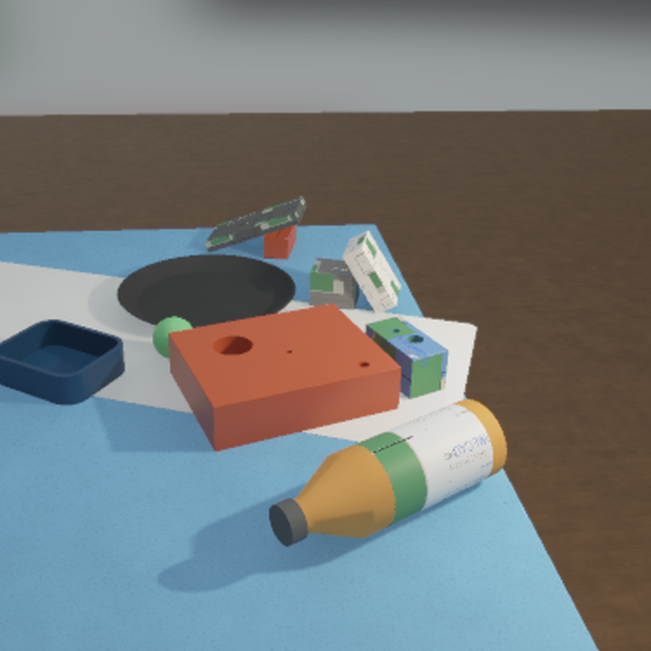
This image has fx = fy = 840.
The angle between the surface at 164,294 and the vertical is 90°.
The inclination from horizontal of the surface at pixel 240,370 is 0°.
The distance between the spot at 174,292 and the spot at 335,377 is 321 mm.
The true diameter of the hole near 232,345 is 38 mm.
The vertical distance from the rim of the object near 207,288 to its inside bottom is 14 mm.
